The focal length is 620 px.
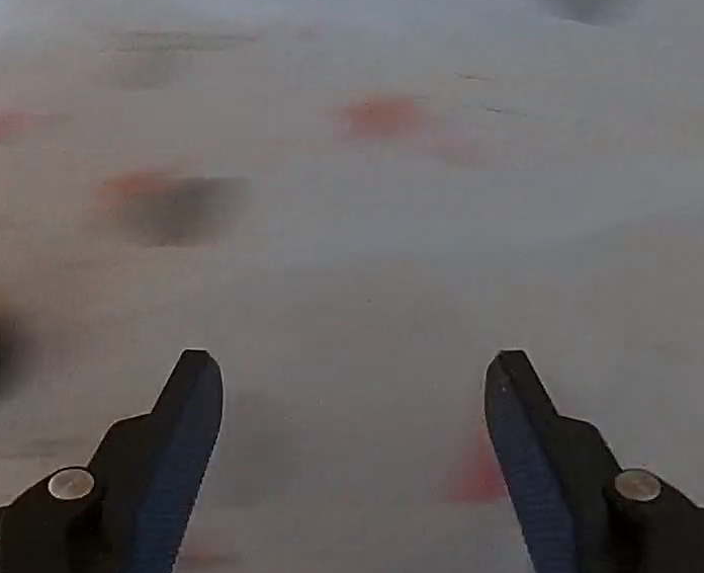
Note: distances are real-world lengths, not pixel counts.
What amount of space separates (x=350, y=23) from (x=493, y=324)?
137 millimetres

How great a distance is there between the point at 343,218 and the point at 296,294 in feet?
0.090

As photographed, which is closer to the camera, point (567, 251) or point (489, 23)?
point (567, 251)

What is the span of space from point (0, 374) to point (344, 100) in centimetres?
14.3

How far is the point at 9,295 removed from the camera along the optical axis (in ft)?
0.581

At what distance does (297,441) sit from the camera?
0.144 metres

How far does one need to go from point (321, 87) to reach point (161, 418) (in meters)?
0.149

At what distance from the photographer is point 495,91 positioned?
201mm

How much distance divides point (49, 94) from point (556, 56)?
0.674 feet

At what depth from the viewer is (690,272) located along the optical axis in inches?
6.03

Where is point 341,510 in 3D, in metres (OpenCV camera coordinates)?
(-0.002, 0.050, 0.134)

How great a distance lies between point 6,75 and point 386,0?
0.179 m

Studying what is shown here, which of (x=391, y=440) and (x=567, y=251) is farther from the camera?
(x=567, y=251)

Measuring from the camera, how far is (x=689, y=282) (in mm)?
152

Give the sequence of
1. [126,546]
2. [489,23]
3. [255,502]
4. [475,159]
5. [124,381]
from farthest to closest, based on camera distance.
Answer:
[489,23], [475,159], [124,381], [255,502], [126,546]

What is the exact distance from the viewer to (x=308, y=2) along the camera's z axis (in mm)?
231

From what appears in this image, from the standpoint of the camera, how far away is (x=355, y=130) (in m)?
0.197

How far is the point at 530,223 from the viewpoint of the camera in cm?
16.9

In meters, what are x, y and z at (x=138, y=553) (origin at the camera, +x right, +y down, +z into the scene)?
(-0.027, 0.035, 0.072)

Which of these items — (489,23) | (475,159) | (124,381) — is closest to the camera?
(124,381)

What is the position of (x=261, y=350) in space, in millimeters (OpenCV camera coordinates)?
(-23, 17, 158)

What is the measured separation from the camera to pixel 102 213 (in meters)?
0.192

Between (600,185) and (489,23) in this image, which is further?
(489,23)
